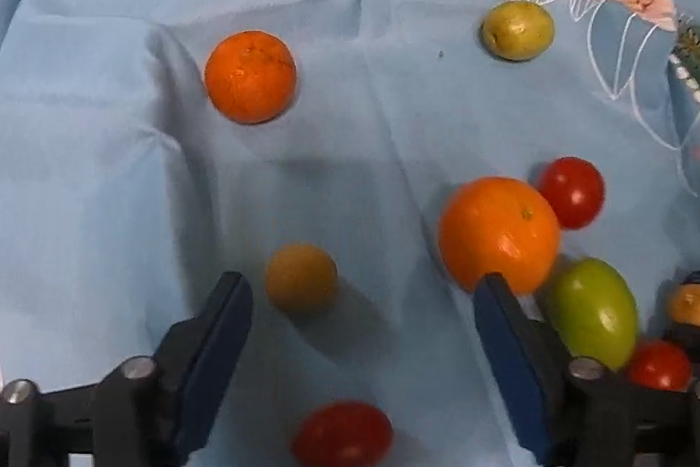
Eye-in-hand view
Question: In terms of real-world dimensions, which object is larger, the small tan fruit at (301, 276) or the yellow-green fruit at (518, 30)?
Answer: The yellow-green fruit

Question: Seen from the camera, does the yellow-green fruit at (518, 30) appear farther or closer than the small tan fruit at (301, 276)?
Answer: Farther

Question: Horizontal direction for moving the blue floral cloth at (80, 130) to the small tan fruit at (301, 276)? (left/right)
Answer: Right

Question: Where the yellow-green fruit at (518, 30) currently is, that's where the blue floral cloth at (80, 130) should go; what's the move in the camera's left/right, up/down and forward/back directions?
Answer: 0.206 metres to the right, 0.060 metres up, 0.068 metres forward

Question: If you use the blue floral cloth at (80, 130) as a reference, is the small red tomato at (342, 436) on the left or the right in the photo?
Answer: Right

